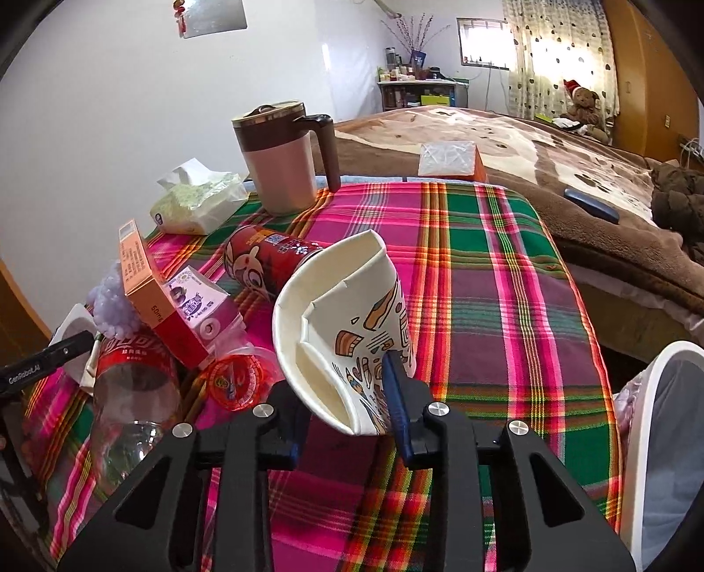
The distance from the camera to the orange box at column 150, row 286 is 9.2 centimetres.
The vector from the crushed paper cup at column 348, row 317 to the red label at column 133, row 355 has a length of 12.1 centimetres.
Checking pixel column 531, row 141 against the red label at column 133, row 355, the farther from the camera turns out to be pixel column 531, row 141.
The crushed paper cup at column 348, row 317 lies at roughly 9.7 centimetres from the camera.
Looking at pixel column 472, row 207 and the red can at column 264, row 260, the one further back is pixel column 472, row 207.
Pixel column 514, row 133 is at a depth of 82.8 centimetres.
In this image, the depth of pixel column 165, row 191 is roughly 32.8 centimetres.
